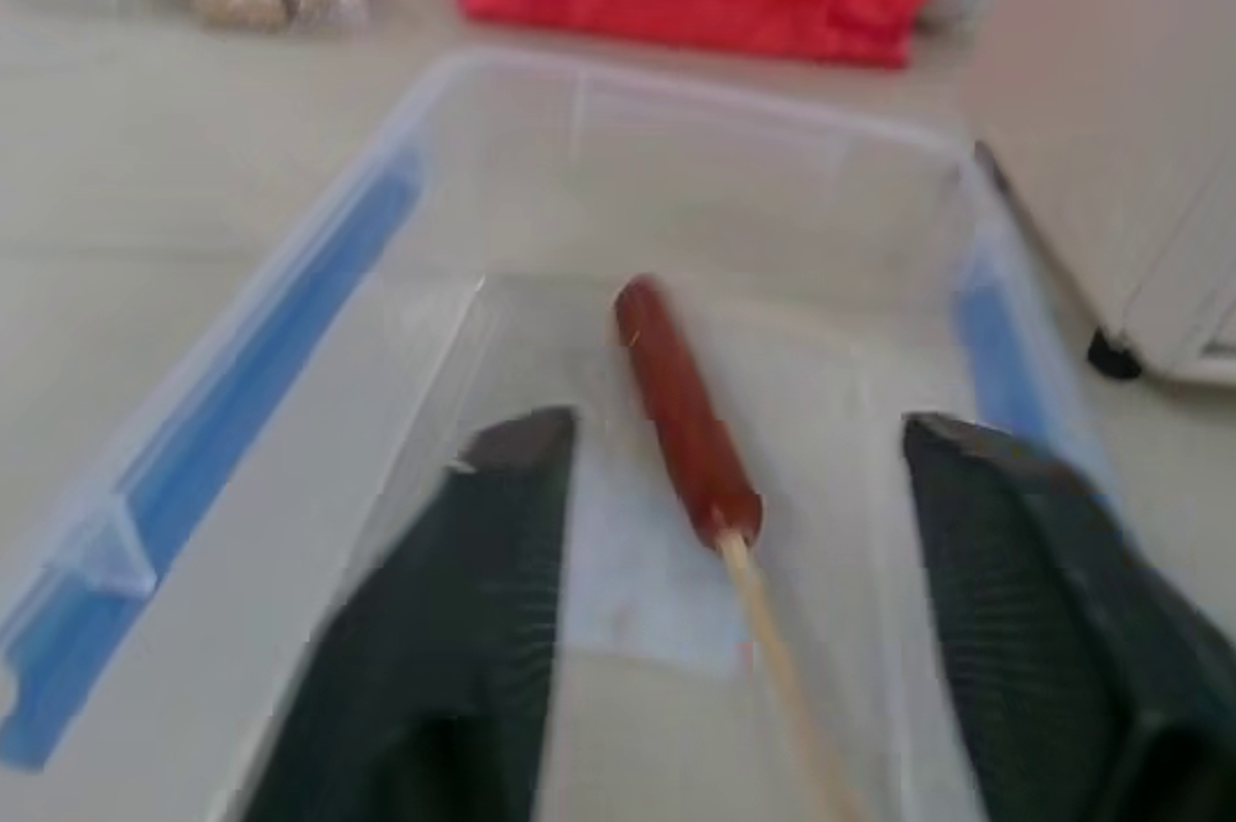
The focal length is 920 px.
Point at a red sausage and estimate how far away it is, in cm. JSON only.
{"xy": [703, 462], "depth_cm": 20.4}
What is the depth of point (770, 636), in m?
0.179
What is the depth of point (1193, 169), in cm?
23.7
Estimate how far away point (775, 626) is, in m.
0.184
